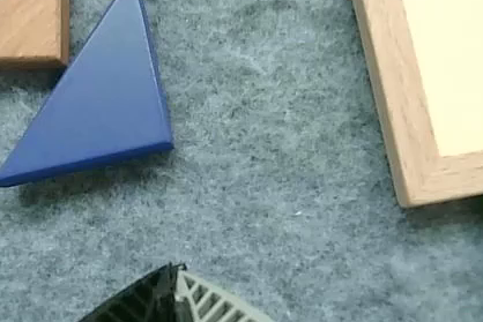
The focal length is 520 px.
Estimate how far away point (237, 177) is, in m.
0.14
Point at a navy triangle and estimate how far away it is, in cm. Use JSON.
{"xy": [104, 100], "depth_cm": 13.3}
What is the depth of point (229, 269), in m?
0.14
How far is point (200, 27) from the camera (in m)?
0.14
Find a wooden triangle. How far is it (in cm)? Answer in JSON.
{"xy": [24, 25], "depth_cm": 13.7}
